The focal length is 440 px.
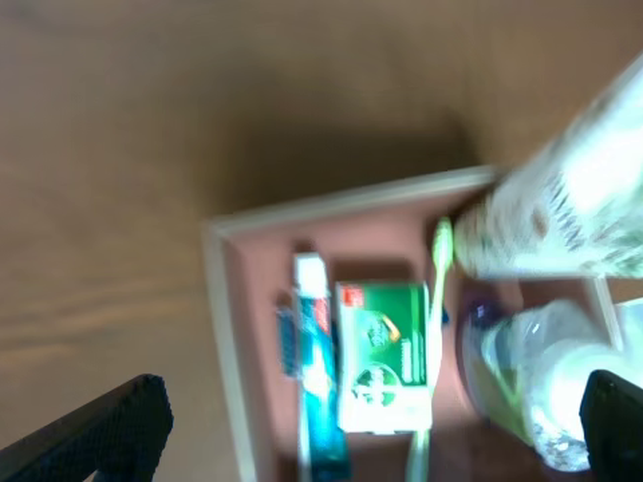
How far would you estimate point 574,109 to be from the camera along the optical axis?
325 millimetres

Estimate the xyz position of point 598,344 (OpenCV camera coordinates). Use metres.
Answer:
(0.130, 0.049, 0.191)

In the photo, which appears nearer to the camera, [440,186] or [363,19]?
[440,186]

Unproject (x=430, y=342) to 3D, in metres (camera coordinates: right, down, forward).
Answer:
(0.076, 0.070, 0.295)

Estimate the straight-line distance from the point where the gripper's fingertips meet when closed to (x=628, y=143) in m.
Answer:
0.121

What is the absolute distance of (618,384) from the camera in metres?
0.078

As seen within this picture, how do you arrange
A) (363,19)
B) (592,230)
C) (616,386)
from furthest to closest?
(363,19) > (592,230) > (616,386)

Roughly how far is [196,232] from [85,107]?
0.121 m

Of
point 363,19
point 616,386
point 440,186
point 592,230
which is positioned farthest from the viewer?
point 363,19

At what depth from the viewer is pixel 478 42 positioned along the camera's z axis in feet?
1.097

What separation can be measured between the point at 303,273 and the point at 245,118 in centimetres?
13.0

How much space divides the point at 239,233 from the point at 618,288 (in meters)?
0.276

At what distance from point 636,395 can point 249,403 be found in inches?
7.72

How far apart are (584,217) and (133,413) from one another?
0.523 feet

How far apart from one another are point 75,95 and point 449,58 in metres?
0.278

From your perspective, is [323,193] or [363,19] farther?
[363,19]

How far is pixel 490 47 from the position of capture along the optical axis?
33.4cm

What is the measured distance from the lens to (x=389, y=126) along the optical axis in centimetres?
32.3

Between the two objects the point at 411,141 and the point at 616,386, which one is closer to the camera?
the point at 616,386

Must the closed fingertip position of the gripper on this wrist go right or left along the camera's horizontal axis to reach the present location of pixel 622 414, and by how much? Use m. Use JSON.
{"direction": "right", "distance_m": 0.047}

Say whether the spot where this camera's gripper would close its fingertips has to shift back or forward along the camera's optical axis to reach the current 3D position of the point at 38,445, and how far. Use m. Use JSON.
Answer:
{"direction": "back", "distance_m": 0.028}

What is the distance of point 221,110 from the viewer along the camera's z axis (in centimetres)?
32.5

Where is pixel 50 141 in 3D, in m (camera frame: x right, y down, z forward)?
(-0.188, -0.070, 0.321)

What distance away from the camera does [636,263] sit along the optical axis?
0.146 m

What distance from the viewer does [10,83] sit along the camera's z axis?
0.329 metres

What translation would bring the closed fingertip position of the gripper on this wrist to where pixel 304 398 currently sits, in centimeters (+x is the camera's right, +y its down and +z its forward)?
(-1.8, 6.2, 17.2)

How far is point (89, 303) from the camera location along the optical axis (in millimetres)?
303
